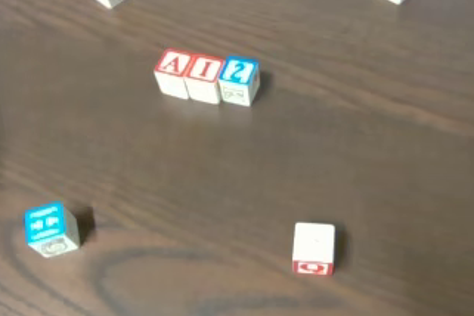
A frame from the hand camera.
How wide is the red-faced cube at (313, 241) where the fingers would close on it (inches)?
Approximately 1 in

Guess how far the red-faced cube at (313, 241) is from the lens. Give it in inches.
Approximately 14 in

